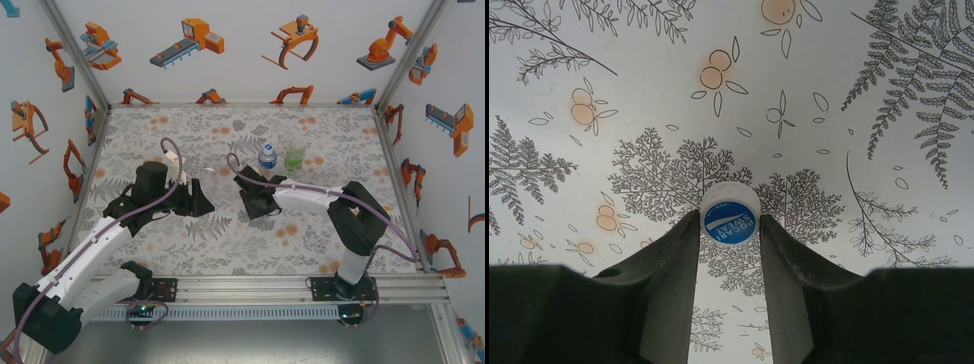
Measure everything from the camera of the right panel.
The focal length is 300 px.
**Question:** Distance of the bottle cap near (x=730, y=214) from the lens?
**Answer:** 13.6 cm.

